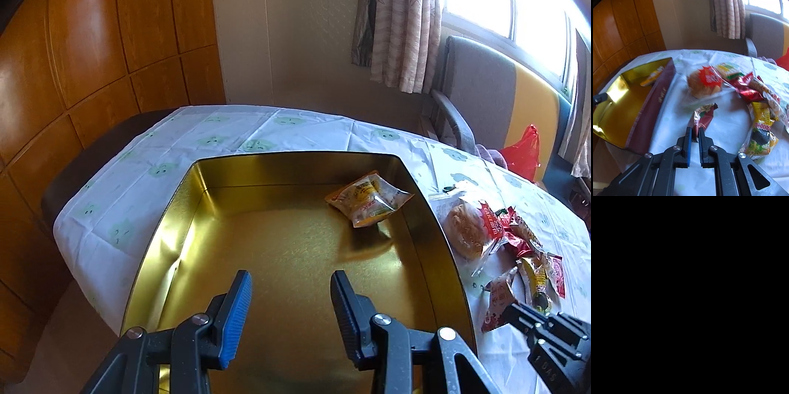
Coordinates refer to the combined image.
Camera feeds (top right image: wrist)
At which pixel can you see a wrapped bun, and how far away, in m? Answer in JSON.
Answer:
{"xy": [703, 84], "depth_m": 0.173}

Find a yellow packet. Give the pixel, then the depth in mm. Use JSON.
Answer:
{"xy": [761, 124], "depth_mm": 112}

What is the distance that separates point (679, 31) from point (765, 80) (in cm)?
154.3

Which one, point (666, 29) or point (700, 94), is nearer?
point (700, 94)

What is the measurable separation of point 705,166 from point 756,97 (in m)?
0.173

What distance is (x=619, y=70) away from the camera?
0.587m

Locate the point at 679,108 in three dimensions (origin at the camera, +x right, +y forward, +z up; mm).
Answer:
(-24, 192, -23)

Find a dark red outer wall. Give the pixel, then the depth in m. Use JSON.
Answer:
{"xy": [656, 96], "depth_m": 0.174}

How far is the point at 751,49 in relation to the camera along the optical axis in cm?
45.1

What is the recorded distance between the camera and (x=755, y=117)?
12.7 cm

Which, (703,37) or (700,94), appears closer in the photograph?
(700,94)

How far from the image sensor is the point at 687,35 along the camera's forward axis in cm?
125.3

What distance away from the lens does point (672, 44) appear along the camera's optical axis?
151.4cm

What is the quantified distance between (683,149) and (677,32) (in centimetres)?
170.0

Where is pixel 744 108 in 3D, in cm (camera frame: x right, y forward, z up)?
(11.1, 17.1, -2.0)

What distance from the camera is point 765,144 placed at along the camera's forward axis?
9.0cm

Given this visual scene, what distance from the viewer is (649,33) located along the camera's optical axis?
3.901ft

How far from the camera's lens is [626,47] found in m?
0.951

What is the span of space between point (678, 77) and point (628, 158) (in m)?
0.249

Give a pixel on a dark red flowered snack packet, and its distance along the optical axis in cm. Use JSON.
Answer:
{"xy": [703, 116], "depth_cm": 13.4}

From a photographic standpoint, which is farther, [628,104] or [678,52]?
[678,52]
